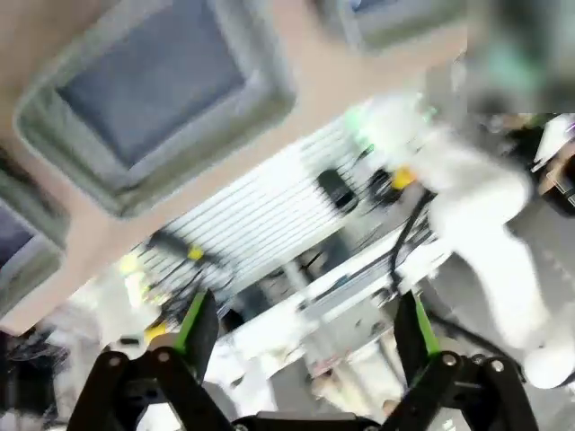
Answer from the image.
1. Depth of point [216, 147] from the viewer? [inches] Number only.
16.5
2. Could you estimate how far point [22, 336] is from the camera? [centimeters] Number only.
159.0
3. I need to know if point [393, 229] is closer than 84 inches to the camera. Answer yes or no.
yes
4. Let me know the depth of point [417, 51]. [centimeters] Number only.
49.3
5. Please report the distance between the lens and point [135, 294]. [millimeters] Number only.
722
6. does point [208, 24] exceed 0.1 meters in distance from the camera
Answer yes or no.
yes
